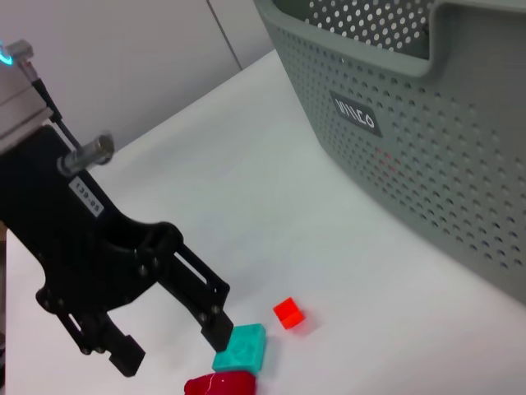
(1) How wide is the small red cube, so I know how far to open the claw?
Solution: 1.6 centimetres.
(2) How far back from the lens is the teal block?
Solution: 33.3 centimetres.
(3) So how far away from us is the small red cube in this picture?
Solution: 33.6 centimetres.
